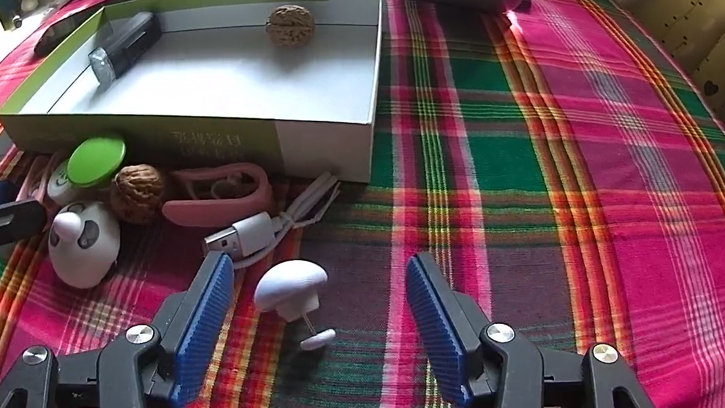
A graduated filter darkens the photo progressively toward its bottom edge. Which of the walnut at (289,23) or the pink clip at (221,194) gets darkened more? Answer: the pink clip
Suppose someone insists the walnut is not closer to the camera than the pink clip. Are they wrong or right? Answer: right
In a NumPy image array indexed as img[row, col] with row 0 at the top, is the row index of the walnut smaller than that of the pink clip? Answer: yes
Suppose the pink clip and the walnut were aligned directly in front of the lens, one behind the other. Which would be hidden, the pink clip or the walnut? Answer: the walnut
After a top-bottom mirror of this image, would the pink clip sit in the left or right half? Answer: left
